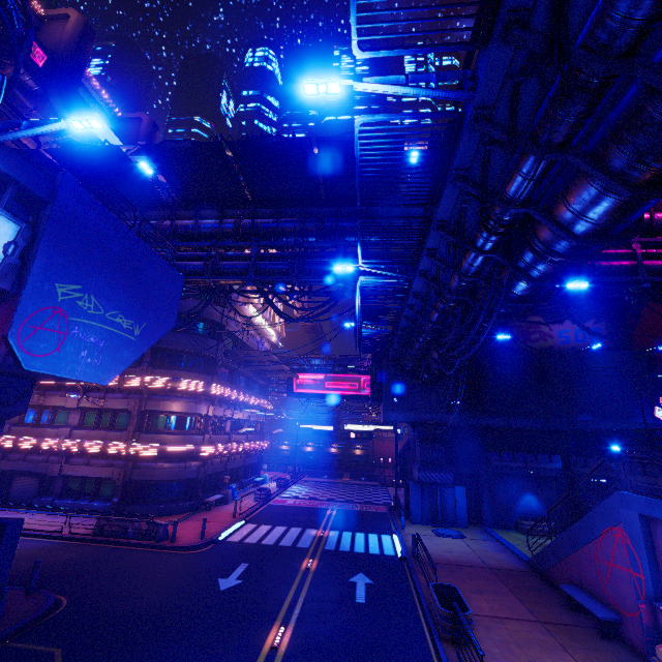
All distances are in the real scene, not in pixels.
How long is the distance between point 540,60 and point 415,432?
84.2 ft

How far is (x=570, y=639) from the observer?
10836 millimetres

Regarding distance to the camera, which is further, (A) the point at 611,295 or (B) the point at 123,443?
(B) the point at 123,443

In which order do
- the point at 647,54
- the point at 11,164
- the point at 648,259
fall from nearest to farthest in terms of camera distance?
the point at 647,54, the point at 11,164, the point at 648,259

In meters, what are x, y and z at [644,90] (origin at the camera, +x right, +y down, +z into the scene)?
(4.61, -3.53, 4.86)

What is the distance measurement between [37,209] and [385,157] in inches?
411

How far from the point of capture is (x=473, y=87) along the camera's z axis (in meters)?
6.07

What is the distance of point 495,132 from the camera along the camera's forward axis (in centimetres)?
625

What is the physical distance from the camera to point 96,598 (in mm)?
12273

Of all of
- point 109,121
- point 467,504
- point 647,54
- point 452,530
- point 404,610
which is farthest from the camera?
point 109,121

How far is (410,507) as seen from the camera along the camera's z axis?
24906 millimetres

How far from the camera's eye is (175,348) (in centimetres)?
2577

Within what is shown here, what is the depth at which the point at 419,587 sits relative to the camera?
14.1 metres

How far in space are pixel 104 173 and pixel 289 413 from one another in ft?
187

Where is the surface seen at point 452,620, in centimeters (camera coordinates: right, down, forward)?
(383, 910, 1042)

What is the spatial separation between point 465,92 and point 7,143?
3040 cm

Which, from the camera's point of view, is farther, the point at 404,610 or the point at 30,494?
the point at 30,494

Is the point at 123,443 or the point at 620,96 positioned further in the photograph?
the point at 123,443

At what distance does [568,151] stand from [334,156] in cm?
1234

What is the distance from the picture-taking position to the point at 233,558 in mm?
16719

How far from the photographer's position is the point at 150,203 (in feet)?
66.1

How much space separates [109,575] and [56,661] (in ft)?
18.8

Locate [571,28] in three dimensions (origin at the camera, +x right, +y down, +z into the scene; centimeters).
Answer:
(368, -463, 507)
